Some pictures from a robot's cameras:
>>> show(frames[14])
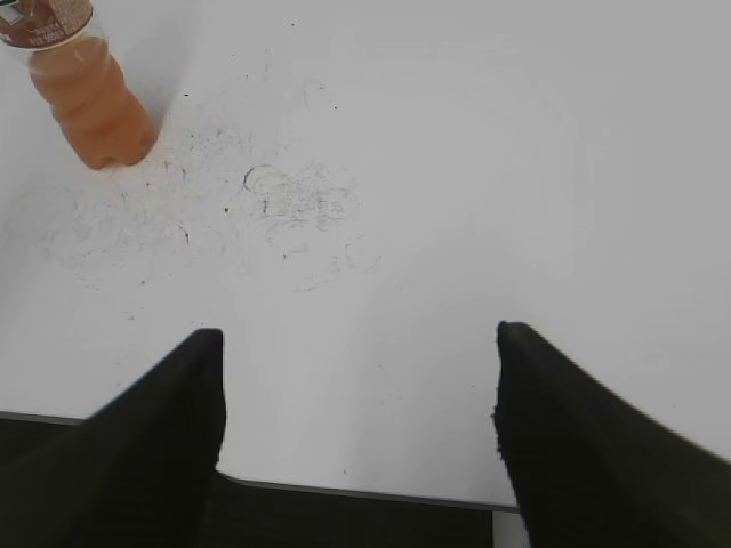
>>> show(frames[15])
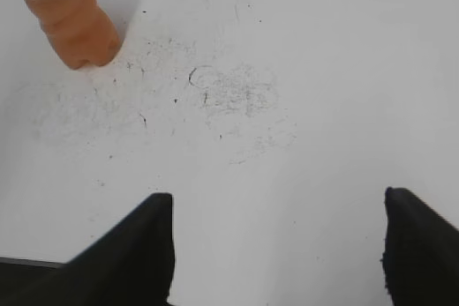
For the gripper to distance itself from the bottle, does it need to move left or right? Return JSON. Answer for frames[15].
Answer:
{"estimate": "right"}
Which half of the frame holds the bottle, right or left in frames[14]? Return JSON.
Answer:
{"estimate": "left"}
